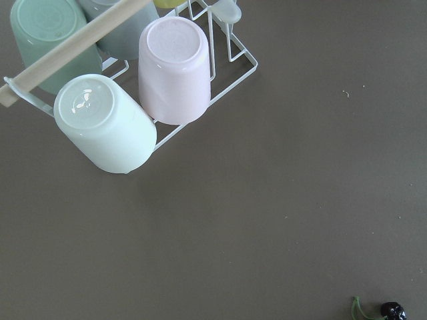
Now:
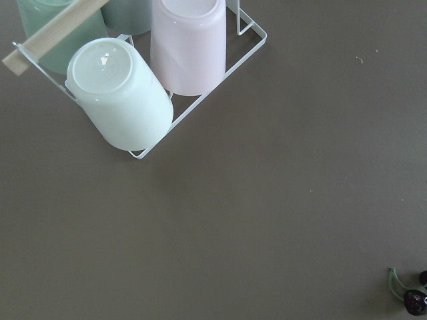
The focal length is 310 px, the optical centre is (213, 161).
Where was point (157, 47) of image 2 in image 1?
[142, 82]
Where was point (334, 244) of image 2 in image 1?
[303, 270]
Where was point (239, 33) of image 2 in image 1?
[230, 59]
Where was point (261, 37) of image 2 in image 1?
[252, 64]
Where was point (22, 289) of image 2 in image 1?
[6, 288]
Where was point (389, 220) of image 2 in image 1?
[358, 251]
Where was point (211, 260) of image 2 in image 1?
[185, 275]
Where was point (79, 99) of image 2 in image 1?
[64, 131]
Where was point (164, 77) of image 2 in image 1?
[149, 107]
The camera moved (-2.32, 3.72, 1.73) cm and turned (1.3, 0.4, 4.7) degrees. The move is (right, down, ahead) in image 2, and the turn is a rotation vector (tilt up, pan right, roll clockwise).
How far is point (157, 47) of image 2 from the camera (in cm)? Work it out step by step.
In image 1: (142, 82)
Lens distortion: small
Without the rotation = (142, 82) rotated by (-1.3, -0.4, -4.7) degrees = (134, 95)
Shift in y = 95 - 47 = 48 px
Pixels from centre = 95 - 161 = -66 px
Depth = (focal length * move down - pixels from centre * move ahead) / shift = (310 * 3.72 - (-66) * 1.73) / 48 = (1153.2 - (-114.18)) / 48 = 1267.38 / 48 = 26.4 cm
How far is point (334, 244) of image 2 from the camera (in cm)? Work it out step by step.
In image 1: (303, 270)
Lens distortion: small
Without the rotation = (303, 270) rotated by (-1.3, -0.4, -4.7) degrees = (310, 270)
Shift in y = 270 - 244 = 26 px
Pixels from centre = 270 - 161 = 109 px
Depth = (focal length * move down - pixels from centre * move ahead) / shift = (310 * 3.72 - 109 * 1.73) / 26 = (1153.2 - 188.57) / 26 = 964.63 / 26 = 37.1 cm
